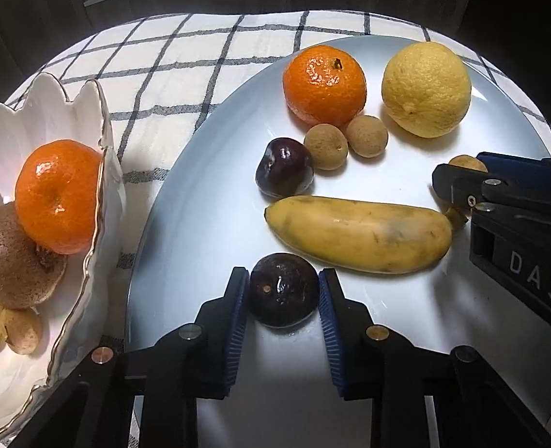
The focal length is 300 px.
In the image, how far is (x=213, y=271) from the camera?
129mm

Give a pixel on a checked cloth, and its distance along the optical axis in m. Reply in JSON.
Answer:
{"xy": [171, 66], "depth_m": 0.209}

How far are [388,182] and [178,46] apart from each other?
214 mm

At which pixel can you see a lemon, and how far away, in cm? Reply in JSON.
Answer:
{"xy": [426, 96], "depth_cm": 12.6}

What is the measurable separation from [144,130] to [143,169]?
0.034 m

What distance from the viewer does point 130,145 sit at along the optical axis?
17.6 cm

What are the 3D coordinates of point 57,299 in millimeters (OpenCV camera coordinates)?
(-117, 43, 125)

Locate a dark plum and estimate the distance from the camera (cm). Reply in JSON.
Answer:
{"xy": [283, 174], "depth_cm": 13.2}

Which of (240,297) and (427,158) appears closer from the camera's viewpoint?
(240,297)

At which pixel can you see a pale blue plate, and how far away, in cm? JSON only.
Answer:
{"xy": [200, 212], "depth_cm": 13.6}

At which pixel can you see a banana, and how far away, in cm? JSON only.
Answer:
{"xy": [359, 234], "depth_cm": 11.4}

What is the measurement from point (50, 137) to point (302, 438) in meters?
0.216

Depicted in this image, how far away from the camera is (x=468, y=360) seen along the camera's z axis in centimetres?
6.1

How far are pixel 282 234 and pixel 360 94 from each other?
0.086 m

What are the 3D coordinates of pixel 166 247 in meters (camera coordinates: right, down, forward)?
(-0.048, 0.011, 0.124)

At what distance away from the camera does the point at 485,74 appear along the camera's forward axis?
0.197 m

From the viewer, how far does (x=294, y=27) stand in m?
0.225

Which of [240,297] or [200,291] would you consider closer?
[240,297]

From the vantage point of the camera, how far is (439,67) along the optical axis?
0.120 metres

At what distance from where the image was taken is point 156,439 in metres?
0.044

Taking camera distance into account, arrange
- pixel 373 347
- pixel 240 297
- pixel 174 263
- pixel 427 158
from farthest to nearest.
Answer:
pixel 427 158, pixel 174 263, pixel 240 297, pixel 373 347

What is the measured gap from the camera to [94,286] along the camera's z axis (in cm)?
8.8
